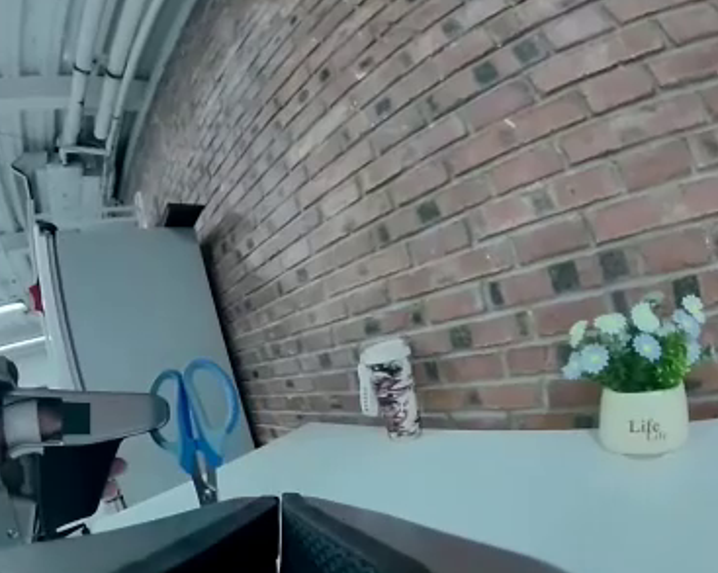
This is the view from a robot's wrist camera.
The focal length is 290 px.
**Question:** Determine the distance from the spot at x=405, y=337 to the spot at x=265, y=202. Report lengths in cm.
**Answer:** Around 54 centimetres.

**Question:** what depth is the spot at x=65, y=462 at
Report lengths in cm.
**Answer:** Around 10 centimetres.

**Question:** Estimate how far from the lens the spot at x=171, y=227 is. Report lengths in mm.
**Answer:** Around 902 millimetres.

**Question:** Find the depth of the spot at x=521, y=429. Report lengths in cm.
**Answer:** Around 47 centimetres.

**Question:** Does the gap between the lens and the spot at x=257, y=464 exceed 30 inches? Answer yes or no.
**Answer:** No.

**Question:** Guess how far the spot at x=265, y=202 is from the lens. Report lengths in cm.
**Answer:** Around 82 centimetres.

